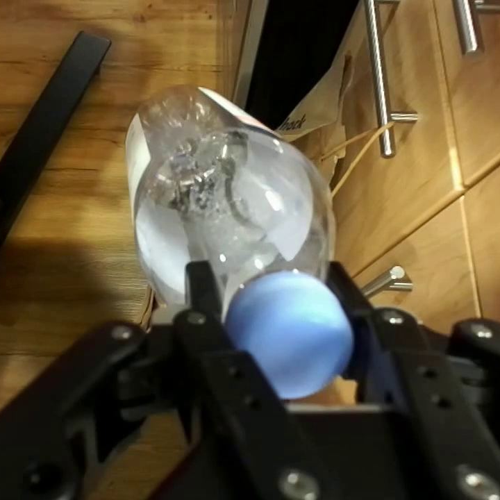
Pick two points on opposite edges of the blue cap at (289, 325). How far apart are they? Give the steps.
Actual span ≈ 3.4 cm
Opposite edges: (252, 282), (334, 377)
Span in the image = √((334 − 252)² + (377 − 282)²) = 125 px
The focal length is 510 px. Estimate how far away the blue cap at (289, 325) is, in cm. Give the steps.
Depth = focal length × actual span ÷ span in the image = 510 × 3.4 ÷ 125 = 13.9 cm
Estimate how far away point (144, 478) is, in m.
0.935
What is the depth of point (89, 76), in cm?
110.3
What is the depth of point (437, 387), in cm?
9.2
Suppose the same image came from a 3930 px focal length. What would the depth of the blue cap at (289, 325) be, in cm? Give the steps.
Depth = focal length × actual span ÷ span in the image = 3930 × 3.4 ÷ 125 = 106.9 cm
